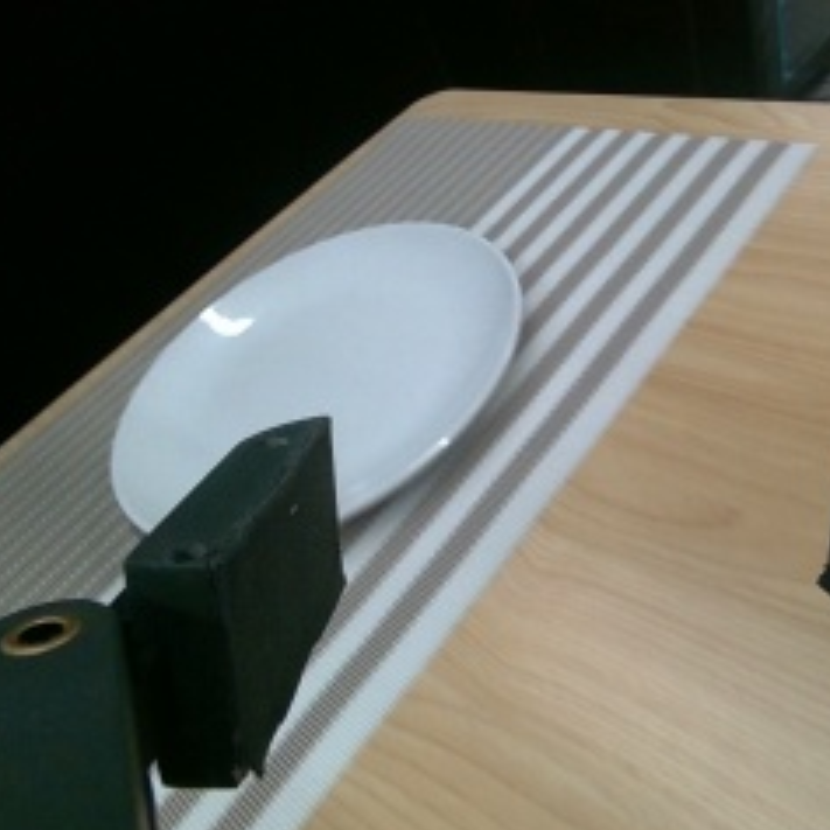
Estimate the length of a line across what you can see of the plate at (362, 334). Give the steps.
Physical span: about 19.7 cm
Edges: (134, 517), (501, 254)
Span in pixels = sqrt((501 - 134)^2 + (517 - 254)^2) = 452 px
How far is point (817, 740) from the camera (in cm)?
19.5
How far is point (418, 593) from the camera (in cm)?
26.5
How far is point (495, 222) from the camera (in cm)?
41.2
